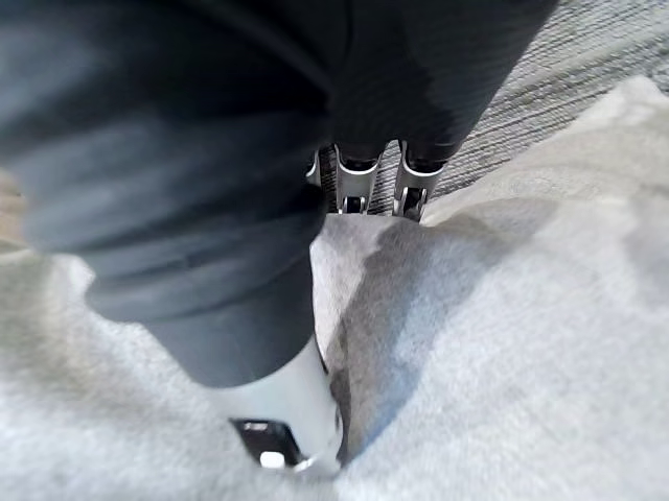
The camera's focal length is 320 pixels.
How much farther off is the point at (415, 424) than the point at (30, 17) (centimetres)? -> about 5.1 cm
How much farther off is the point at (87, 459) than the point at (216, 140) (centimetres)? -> about 4.5 cm
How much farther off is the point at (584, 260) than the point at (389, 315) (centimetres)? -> about 2.0 cm
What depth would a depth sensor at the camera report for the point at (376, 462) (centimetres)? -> about 8.3 cm
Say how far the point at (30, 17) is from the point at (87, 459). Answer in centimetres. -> about 10.9 cm
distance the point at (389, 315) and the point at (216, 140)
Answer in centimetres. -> about 6.7 cm
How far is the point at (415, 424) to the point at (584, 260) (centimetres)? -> about 8.7 cm
